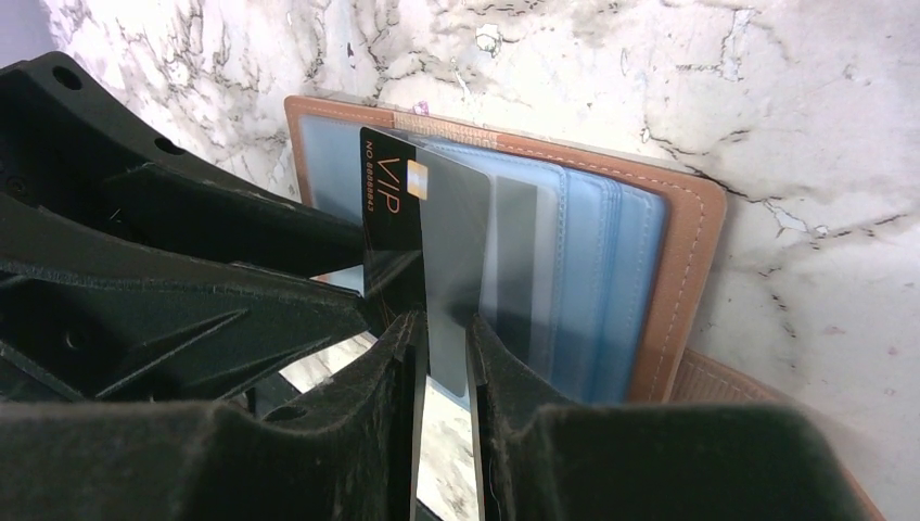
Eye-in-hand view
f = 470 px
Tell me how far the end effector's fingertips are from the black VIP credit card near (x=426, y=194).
It measures 1.6 in.
